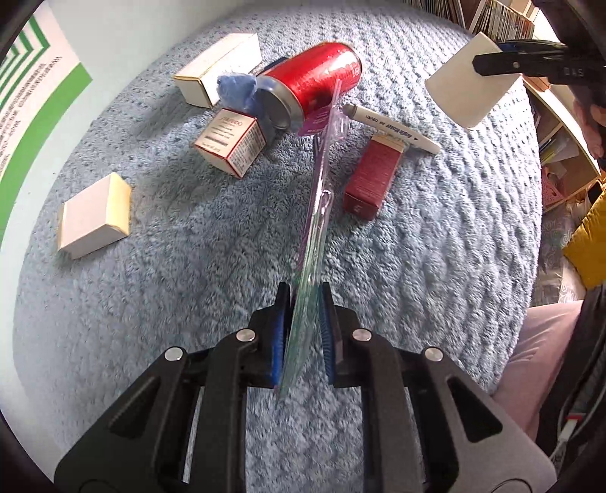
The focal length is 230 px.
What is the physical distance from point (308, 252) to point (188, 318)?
5.09 inches

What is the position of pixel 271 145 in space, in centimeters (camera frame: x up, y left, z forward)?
(9.0, 3.2, 21.3)

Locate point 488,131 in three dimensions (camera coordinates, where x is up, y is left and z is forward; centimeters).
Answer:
(14.9, -25.8, 22.5)

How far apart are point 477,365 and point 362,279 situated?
15.2 centimetres

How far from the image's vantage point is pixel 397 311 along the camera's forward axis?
0.562 feet

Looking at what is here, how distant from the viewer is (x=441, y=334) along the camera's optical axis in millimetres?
164

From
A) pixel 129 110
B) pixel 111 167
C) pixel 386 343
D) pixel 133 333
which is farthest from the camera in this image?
pixel 129 110

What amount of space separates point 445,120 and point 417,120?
0.047m

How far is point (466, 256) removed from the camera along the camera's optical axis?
18.2cm

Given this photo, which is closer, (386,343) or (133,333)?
(386,343)

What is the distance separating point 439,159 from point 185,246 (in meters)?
0.267

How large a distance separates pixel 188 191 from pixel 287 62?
154mm

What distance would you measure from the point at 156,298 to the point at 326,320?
0.547 ft

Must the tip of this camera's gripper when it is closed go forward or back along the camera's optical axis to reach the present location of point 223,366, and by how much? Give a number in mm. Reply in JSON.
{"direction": "back", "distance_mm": 69}

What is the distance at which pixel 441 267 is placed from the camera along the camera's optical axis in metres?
0.180

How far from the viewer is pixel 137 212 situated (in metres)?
0.198

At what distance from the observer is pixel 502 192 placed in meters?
0.200

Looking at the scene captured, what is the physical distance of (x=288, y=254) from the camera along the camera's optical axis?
18.5 centimetres

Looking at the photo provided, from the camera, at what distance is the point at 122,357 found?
157 millimetres

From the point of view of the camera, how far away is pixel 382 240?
0.612 feet

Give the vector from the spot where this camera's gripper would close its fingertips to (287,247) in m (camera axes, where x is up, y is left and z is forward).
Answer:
(0.027, 0.013, 0.056)

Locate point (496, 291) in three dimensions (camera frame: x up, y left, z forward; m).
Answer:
(-0.054, -0.193, 0.171)

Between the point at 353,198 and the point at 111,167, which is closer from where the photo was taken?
the point at 353,198

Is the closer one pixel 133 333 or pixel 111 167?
pixel 133 333

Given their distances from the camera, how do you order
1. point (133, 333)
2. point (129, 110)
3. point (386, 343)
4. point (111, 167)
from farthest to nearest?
point (129, 110)
point (111, 167)
point (133, 333)
point (386, 343)

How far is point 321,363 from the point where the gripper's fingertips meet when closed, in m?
0.071

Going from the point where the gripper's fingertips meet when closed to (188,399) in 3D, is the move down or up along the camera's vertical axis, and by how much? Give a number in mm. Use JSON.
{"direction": "down", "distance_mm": 19}
